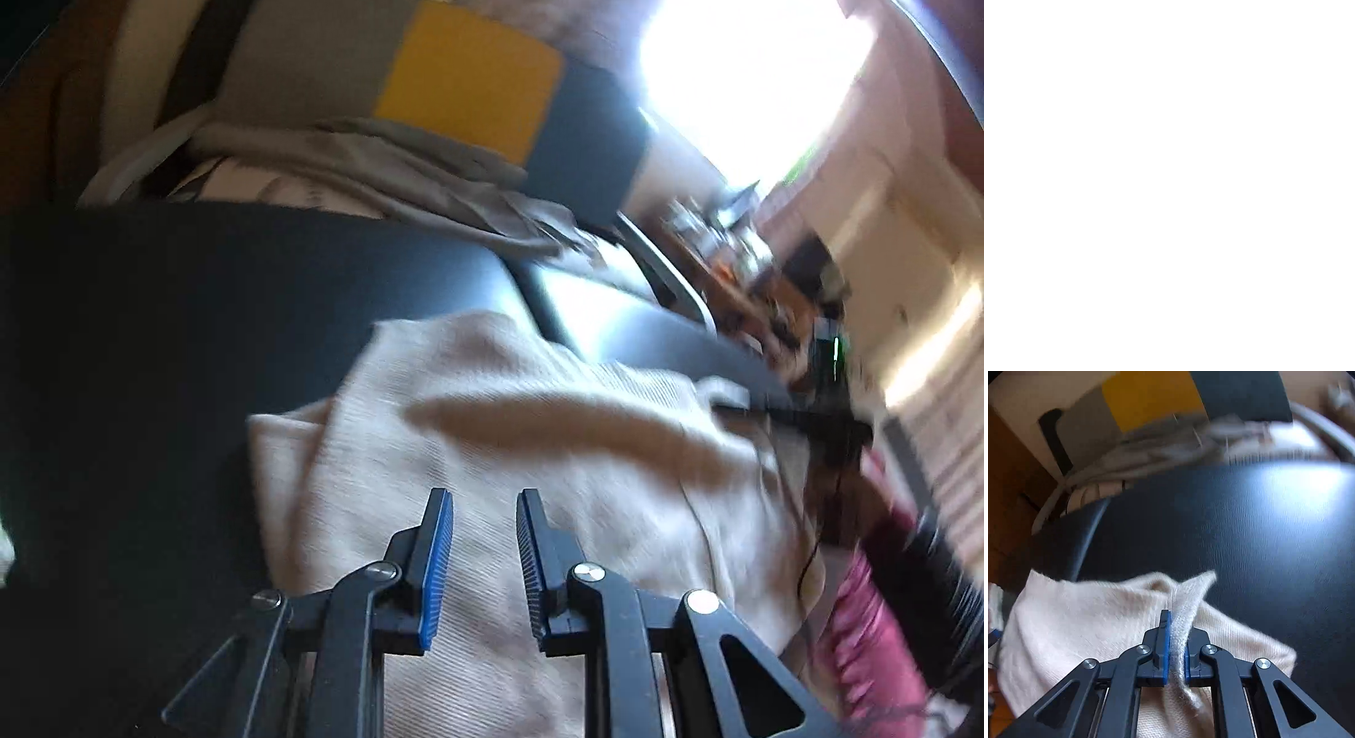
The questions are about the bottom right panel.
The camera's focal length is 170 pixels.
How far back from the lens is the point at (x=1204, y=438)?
0.444 m.

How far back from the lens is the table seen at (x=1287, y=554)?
0.139 m.

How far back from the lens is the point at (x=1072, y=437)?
0.669 m.

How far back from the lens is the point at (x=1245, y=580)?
0.145 m.

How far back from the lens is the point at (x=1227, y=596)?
0.144 m.

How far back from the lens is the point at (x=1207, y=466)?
0.258 m.

